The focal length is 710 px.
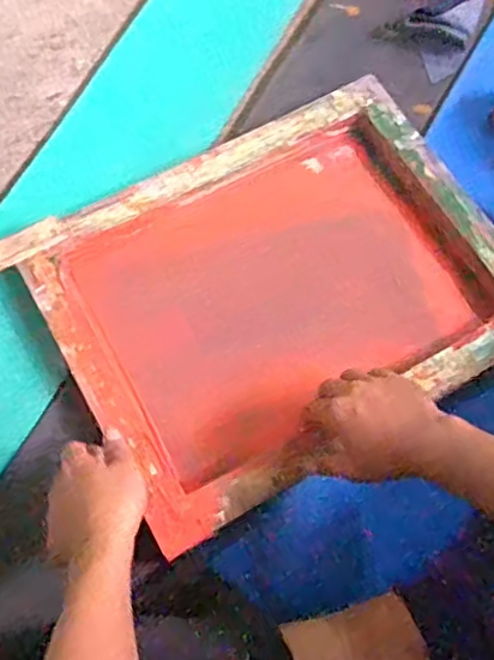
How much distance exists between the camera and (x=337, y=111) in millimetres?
815

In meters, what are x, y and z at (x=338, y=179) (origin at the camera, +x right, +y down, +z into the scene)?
(0.106, -0.173, 0.803)

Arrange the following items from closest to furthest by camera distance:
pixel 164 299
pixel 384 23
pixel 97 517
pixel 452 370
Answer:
pixel 97 517 → pixel 452 370 → pixel 164 299 → pixel 384 23

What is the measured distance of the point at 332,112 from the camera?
816 millimetres

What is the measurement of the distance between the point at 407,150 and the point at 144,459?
1.452 feet

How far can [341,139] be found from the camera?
80.7 centimetres

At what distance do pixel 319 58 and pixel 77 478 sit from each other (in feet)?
1.896

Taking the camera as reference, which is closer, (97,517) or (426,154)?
(97,517)

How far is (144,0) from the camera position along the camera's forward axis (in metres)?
0.921

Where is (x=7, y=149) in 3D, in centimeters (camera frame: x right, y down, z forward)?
(-28.7, -21.8, 85.5)

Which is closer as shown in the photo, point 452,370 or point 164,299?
point 452,370

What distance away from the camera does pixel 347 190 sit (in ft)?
2.626

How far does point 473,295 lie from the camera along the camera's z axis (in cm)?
74.0

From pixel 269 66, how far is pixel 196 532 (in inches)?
22.12

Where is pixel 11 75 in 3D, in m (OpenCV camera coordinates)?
(-0.295, -0.320, 0.888)

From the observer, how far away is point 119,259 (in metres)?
0.775

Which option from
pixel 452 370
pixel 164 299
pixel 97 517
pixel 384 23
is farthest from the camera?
pixel 384 23

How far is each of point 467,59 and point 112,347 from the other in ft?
1.795

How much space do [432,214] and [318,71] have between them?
24.1 centimetres

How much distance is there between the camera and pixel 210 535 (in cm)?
66.3

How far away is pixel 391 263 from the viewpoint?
776 millimetres

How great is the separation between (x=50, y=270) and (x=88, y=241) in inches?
2.00
